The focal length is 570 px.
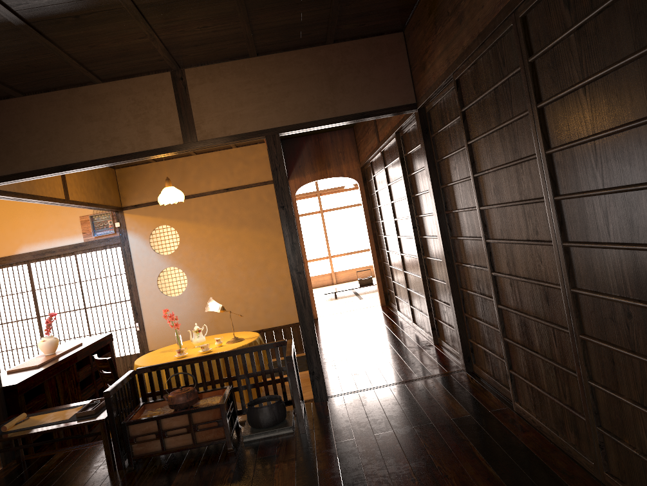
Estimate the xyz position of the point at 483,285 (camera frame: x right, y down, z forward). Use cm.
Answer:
(104, 27, 372)

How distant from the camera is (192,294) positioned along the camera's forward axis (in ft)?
26.5

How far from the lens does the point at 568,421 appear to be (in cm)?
267

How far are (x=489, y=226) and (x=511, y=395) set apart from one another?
101cm

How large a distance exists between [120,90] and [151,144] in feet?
1.48

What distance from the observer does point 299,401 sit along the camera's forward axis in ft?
12.0

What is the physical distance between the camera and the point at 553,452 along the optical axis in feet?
9.07

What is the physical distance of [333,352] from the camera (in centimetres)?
581

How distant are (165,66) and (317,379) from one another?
2539 mm

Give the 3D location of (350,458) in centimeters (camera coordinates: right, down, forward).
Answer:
(15, 117, 313)

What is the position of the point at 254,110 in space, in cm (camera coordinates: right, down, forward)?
(-51, -98, 420)

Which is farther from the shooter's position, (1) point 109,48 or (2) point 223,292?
(2) point 223,292

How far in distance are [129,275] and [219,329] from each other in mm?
1464

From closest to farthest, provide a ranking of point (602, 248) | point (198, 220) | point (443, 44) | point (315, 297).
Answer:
point (602, 248), point (443, 44), point (198, 220), point (315, 297)

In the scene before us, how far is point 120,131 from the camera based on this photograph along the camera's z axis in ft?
13.7

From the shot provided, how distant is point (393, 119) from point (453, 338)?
2.04 m

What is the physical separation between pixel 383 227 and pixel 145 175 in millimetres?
3437

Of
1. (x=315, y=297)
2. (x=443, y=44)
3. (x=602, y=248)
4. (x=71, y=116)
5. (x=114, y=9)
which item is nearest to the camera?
(x=602, y=248)

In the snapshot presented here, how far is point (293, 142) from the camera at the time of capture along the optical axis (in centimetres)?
809

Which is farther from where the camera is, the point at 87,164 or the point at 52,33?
the point at 87,164

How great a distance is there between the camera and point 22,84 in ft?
12.8

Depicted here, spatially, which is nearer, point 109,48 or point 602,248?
point 602,248

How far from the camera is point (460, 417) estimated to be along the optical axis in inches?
135
